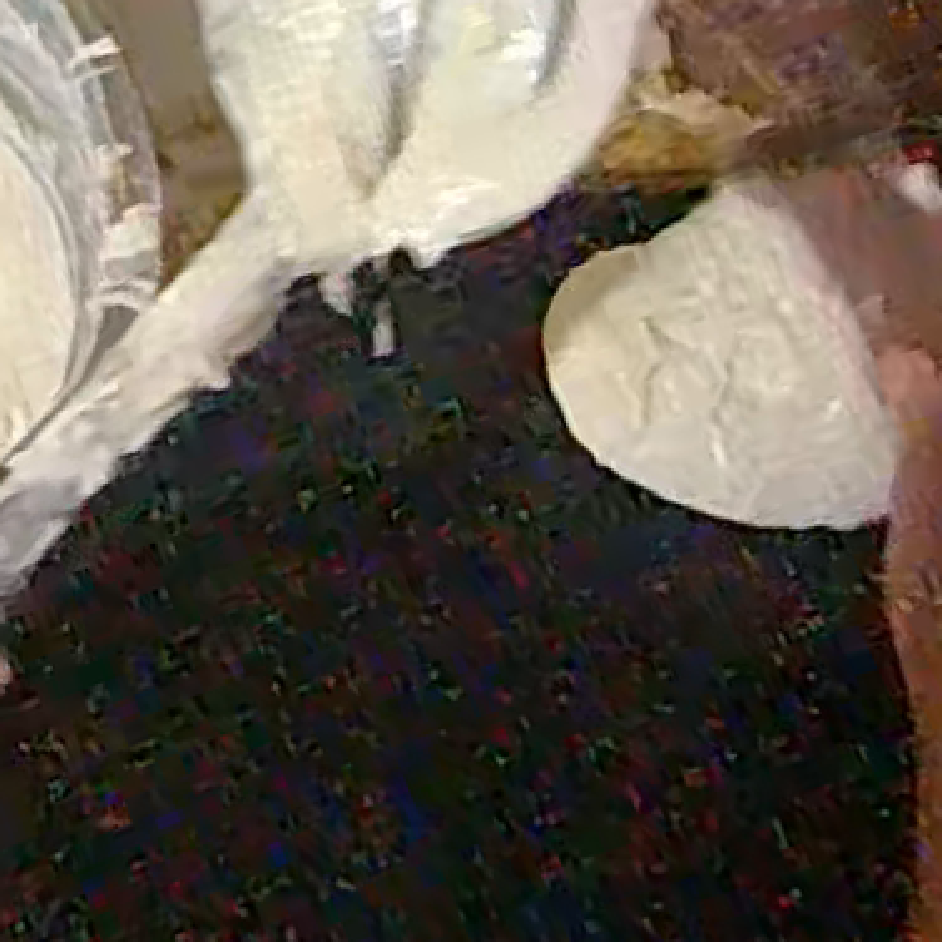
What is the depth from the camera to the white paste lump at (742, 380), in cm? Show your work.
Edges: (544, 359), (876, 359)
Actual size parallel to the image plane ≈ 10.2 cm
Size in the image = 876 - 544 = 332 px
Focal length ≈ 1690 px
Distance from the camera = focal length * actual size / size in the image = 1690 * 10.2 / 332 = 51.9 cm
